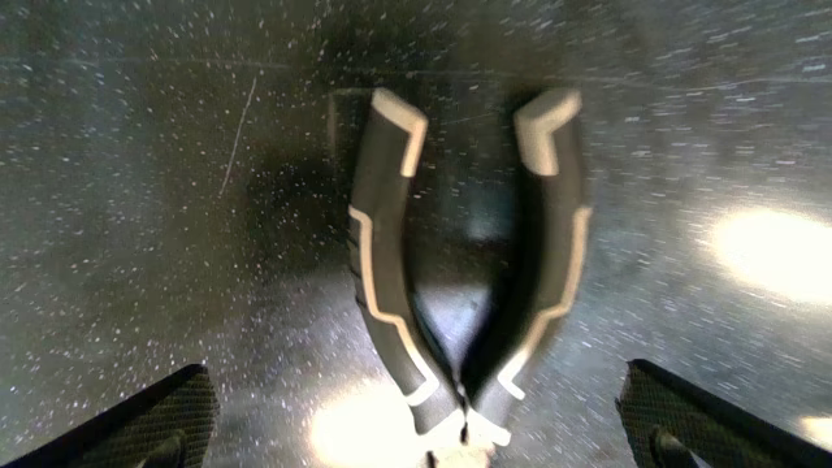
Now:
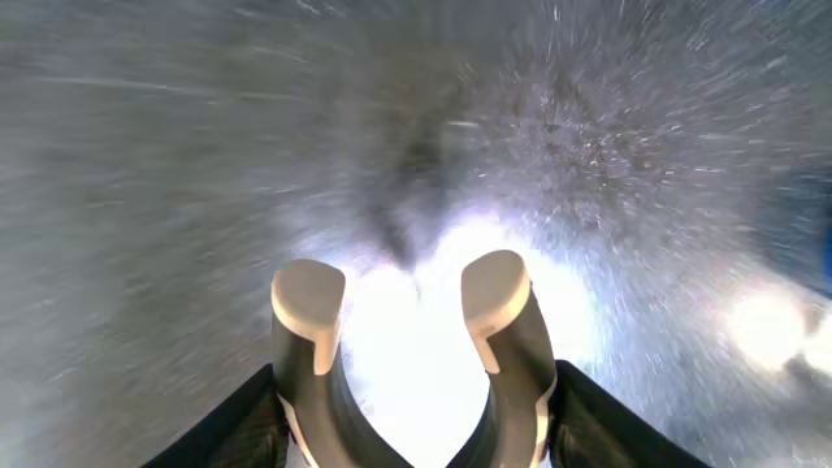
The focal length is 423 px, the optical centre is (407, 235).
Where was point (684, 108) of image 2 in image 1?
[831, 27]
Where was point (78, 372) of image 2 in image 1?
out of view
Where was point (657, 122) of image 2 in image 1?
[769, 64]
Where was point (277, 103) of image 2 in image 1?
out of view
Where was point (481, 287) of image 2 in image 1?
moved
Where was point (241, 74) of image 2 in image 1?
out of view
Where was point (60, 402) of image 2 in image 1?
out of view
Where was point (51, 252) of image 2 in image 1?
out of view
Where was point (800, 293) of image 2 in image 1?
out of view
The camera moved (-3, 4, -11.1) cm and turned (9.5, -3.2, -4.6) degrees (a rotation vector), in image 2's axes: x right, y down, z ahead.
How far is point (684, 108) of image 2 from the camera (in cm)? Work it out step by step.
In image 1: (831, 27)
Lens distortion: small
Corrected for the turn = (831, 27) rotated by (-9.5, 3.2, 4.6) degrees = (866, 133)
Parallax in x = 866 − 684 = 182 px
Pixels from centre = 866 − 407 = 459 px
Depth = (focal length × move right − pixels from centre × move ahead) ÷ parallax = (423 × (-3) − 459 × (-11.1)) ÷ 182 = (-1269 − (-5094.9)) ÷ 182 = 3825.9 ÷ 182 = 21.0 cm
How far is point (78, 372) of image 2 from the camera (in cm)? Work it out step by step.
In image 1: out of view, so can't triangulate
Depth by eye ≈ 24.5 cm
